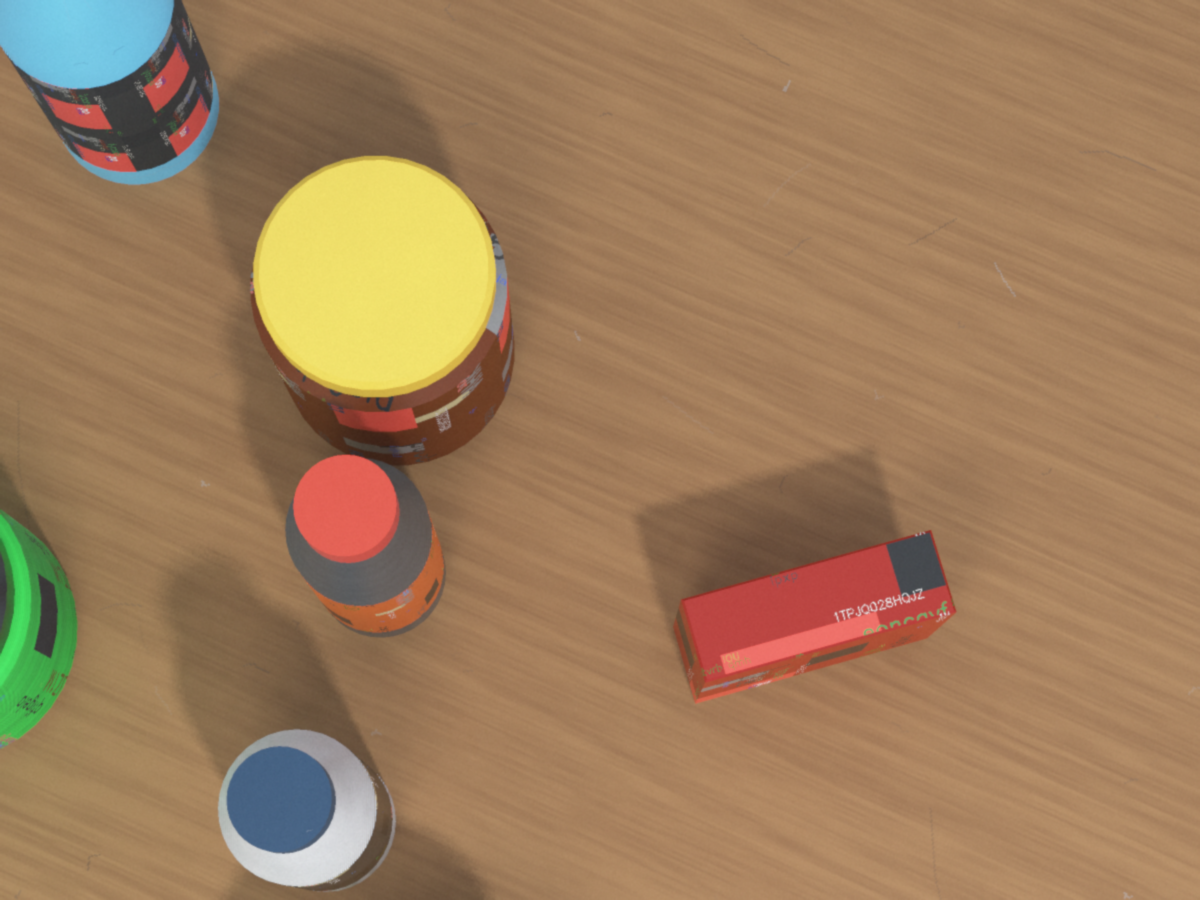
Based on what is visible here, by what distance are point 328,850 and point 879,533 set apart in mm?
238

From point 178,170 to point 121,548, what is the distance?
0.448 feet

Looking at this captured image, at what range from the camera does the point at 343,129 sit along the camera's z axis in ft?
2.959

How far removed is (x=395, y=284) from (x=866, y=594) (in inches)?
6.99

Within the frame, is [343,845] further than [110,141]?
No

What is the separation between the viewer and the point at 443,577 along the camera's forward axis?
860 millimetres

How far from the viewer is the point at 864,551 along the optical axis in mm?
802

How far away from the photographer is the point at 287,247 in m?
0.774

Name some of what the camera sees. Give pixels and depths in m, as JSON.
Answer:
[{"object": "bottle", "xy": [306, 812], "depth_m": 0.718}, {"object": "jar", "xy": [385, 309], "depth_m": 0.771}]

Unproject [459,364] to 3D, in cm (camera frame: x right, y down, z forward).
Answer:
(-4.4, -2.7, 78.4)

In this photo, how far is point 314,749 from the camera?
29.47 inches

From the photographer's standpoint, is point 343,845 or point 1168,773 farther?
point 1168,773

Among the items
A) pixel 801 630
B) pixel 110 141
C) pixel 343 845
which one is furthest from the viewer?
pixel 110 141

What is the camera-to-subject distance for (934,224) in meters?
0.897

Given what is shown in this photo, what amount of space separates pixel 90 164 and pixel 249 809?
27.4 cm

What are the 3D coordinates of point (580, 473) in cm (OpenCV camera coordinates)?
(-0.7, 0.8, 87.9)

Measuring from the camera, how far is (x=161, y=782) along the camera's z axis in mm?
857

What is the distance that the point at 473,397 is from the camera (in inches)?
32.26
